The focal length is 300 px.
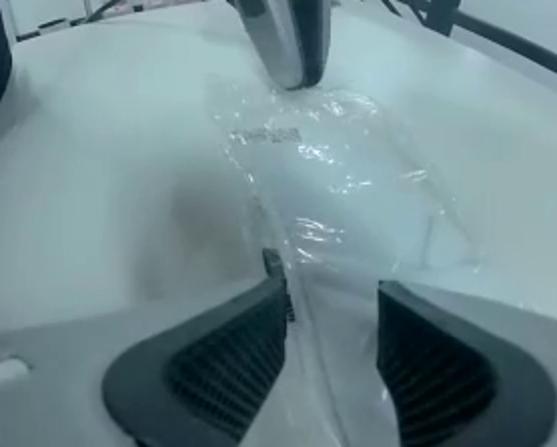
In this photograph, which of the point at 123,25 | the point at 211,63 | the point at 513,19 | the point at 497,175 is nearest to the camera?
the point at 497,175

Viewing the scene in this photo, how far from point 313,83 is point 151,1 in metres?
2.637

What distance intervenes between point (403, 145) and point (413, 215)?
0.234 ft

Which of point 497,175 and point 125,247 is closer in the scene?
point 125,247

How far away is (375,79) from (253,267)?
239 mm

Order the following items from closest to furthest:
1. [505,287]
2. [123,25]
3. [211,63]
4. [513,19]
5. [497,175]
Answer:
[505,287] < [497,175] < [211,63] < [123,25] < [513,19]

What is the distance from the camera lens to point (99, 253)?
0.173 meters

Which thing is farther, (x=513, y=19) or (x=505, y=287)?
(x=513, y=19)

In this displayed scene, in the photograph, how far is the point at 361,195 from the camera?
198 mm

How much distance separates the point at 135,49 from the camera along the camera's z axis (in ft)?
1.035

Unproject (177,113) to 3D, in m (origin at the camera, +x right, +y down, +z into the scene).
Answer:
(-0.089, -0.089, 0.245)

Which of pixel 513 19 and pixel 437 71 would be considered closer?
pixel 437 71

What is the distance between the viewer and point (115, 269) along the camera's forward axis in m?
0.169

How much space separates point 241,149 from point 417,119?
0.164 meters

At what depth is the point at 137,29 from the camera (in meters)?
0.350

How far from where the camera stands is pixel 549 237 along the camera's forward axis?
172 mm

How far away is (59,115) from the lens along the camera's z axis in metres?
0.240

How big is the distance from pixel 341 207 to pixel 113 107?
218mm

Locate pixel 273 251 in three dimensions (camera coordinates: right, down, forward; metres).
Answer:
(-0.003, 0.016, 0.176)

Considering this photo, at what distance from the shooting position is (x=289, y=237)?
0.181m

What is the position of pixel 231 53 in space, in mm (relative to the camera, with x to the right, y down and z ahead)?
(-61, -191, 312)

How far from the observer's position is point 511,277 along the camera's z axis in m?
0.160

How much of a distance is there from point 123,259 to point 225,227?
0.199 feet
